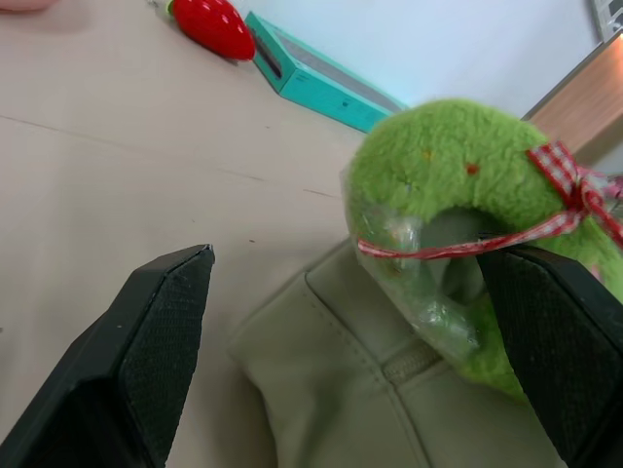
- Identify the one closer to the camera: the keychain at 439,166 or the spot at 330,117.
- the keychain at 439,166
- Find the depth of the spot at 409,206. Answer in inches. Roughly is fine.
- 4 in
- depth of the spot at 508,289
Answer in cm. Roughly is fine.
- 9 cm
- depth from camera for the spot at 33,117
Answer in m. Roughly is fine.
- 0.20 m
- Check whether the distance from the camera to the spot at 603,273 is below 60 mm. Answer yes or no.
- no
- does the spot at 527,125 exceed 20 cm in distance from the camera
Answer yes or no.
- no
